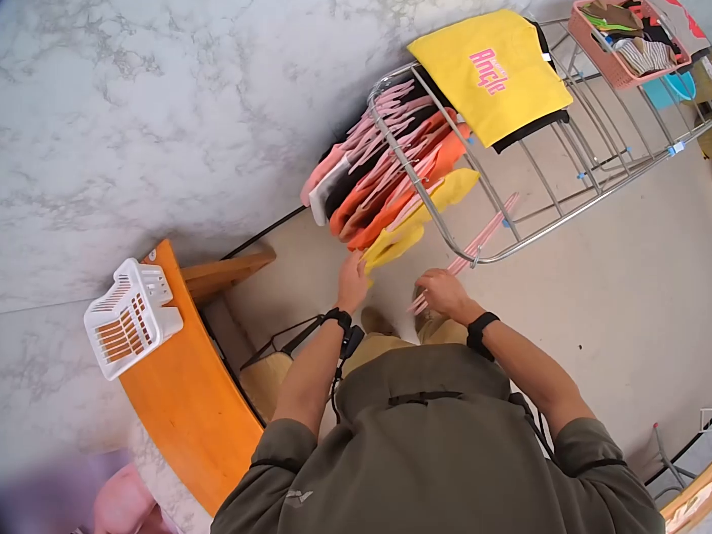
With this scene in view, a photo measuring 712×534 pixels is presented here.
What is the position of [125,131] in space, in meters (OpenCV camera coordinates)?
(-0.457, -0.253, 0.437)

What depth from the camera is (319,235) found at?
1539 millimetres

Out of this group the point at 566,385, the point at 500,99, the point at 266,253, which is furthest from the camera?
the point at 266,253

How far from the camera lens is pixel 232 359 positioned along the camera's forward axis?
4.894 ft

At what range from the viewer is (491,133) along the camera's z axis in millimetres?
542

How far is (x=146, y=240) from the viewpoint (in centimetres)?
83.8

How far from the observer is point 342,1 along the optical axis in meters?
0.407

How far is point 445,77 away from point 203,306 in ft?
4.905

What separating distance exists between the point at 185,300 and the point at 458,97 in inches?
33.26

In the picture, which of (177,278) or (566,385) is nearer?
(566,385)

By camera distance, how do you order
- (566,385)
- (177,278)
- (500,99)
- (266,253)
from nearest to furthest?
(566,385) < (500,99) < (177,278) < (266,253)

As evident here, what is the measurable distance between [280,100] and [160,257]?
557 mm

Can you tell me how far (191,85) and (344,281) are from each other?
0.494 meters

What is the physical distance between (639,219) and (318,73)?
1.560m

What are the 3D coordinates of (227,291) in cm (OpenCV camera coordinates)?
(-61.4, 11.6, 139.2)

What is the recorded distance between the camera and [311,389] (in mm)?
419

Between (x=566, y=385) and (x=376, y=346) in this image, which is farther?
(x=376, y=346)

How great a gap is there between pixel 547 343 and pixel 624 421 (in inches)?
37.73

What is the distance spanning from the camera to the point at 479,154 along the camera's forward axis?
1.246m

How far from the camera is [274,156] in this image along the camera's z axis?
87.9cm

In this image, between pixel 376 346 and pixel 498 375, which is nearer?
pixel 498 375

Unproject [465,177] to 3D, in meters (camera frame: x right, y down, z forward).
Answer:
(0.302, -0.252, 0.809)

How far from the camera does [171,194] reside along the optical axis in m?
0.722
